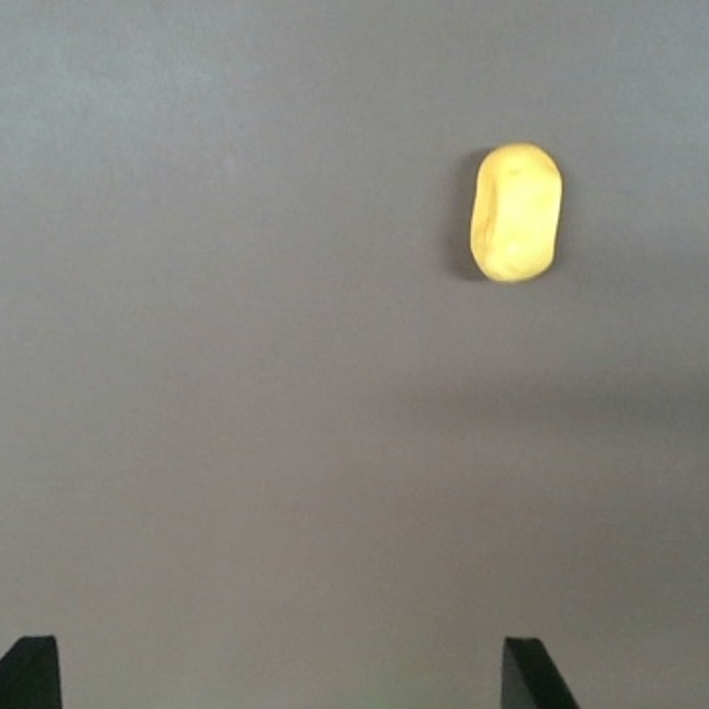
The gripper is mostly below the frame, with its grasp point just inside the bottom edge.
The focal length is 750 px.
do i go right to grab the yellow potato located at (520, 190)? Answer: Yes.
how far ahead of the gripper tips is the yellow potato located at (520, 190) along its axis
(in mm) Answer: ~342mm.
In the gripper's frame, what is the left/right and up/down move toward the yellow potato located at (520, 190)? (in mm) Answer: 134mm right; 172mm up.
